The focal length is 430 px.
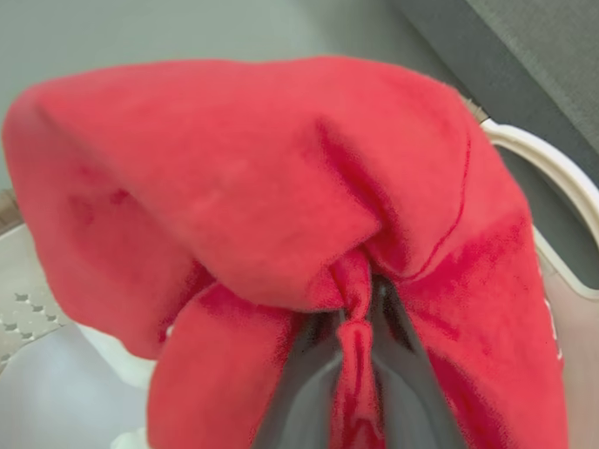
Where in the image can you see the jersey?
(242, 176)

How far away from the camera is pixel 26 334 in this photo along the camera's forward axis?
214mm

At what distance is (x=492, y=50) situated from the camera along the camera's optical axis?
1.002ft

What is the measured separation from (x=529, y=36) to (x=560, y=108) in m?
0.05

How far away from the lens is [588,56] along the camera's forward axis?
251 mm

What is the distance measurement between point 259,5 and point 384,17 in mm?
132

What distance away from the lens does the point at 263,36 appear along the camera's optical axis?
0.42 metres

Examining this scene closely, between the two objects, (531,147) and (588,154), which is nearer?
(531,147)

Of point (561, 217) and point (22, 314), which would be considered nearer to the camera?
point (22, 314)

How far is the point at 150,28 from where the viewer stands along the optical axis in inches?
15.45

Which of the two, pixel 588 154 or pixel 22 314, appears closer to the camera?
pixel 22 314

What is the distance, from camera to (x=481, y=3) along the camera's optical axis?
29.4 cm

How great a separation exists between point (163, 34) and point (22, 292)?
10.99 inches

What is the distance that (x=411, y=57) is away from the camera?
435 millimetres

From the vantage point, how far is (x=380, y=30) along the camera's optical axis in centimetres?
45.2

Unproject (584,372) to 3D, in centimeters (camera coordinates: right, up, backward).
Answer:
(14.3, -7.5, -19.3)

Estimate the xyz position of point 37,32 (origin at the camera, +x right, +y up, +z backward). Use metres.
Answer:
(-0.208, 0.153, -0.366)

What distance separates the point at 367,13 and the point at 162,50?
0.22 meters
